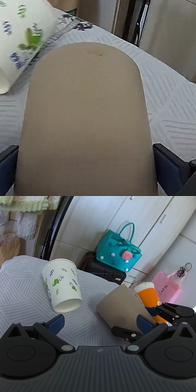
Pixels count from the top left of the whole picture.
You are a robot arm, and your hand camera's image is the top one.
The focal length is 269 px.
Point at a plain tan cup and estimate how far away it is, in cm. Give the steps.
Location: (85, 126)
Endpoints: (21, 134), (151, 138)
Size in the image = sqrt((151 - 21)^2 + (138 - 134)^2) = 130 px
Physical size: about 6.1 cm
Distance = focal length * physical size / size in the image = 269 * 6.1 / 130 = 12.6 cm
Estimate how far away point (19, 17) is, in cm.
21.3
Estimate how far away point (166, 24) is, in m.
0.893
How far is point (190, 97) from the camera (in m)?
0.248
